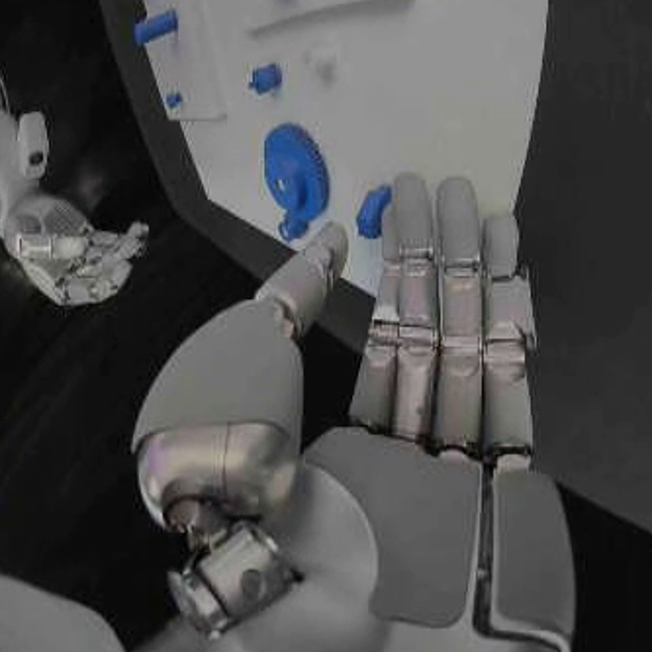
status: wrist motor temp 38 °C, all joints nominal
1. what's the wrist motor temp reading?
38 °C
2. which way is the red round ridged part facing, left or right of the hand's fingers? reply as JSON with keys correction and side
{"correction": "the round ridged part is blue, not red", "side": "left of the fingers"}
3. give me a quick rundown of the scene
A grey and silver robotic hand is reaching over a pale surface with several blue parts on it, including a round one with a ridged edge. Another robotic hand is visible at the left against a dark floor.
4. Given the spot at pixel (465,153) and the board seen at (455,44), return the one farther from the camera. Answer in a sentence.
The spot at pixel (465,153) is farther.
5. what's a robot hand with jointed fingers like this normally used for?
It's normally used for grasping and manipulating objects.
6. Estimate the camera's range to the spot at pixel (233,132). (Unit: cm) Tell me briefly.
20.6 cm or so.
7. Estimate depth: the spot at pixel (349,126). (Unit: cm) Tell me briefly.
Looks like 12.9 cm.
